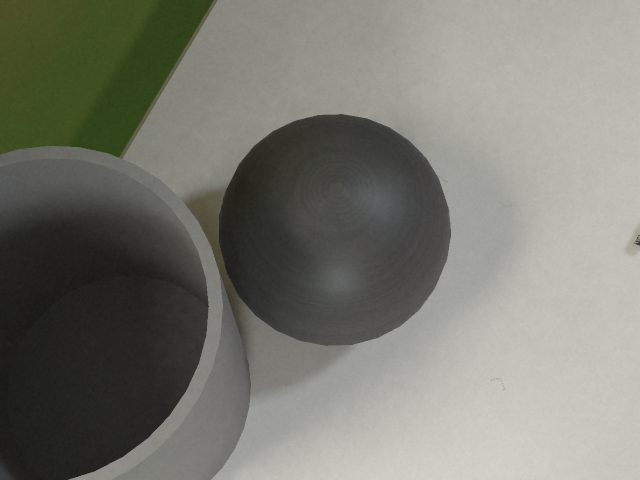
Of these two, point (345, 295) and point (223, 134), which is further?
point (223, 134)

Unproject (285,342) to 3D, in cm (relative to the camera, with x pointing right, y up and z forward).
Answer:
(-1.1, -3.2, 30.9)

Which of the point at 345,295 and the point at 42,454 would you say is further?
the point at 42,454

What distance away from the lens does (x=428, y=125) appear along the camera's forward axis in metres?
0.332

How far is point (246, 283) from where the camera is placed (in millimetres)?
267

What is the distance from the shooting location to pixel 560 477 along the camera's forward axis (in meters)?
0.297

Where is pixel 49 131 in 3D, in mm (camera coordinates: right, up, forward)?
(-102, 41, 372)

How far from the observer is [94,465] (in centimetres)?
29.3

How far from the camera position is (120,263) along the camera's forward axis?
29.8 cm

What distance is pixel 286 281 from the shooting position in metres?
0.258

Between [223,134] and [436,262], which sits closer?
[436,262]

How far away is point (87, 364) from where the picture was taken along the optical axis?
30.2 cm

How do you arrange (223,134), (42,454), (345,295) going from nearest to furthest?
(345,295) < (42,454) < (223,134)

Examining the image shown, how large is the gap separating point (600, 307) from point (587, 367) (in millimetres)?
20

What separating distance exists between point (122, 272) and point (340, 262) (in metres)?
0.086

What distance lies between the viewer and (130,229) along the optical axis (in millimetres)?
263

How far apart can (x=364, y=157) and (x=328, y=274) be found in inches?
1.27

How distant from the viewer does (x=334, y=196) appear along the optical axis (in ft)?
0.829

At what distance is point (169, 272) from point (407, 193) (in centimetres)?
8.0

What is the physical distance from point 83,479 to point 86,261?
0.104 meters

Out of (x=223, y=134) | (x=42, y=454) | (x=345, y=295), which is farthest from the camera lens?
(x=223, y=134)

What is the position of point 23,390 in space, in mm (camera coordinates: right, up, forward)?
(-90, -46, 300)
